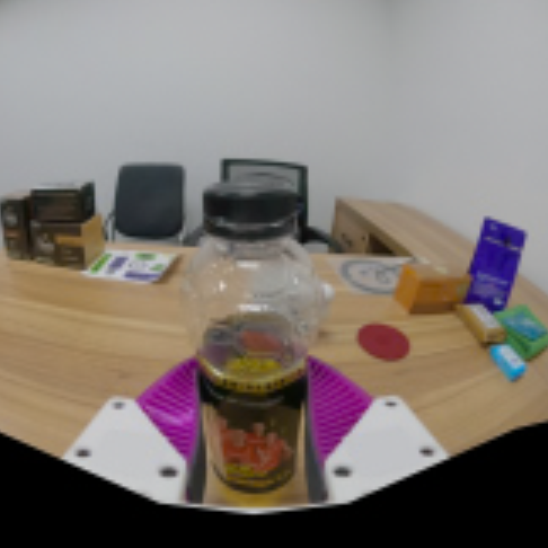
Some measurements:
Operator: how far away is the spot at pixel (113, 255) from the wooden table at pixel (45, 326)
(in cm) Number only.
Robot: 27.9
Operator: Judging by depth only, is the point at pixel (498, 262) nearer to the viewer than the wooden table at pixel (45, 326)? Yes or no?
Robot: No.
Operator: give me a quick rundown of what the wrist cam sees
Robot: A clear jar with a black lid is right in front of the gripper, above a wood-grain table. Dark boxes and a flat printed sheet are on the left, with a red disc and several colorful packages on the right. Office chairs and a plain light wall are in the background.
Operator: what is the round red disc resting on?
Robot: the wooden table
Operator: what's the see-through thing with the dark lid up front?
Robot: It's a clear jar with a black lid.
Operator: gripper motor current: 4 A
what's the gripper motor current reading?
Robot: The gripper motor current reads 4 A.
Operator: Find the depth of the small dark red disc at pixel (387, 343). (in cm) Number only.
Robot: 43.1
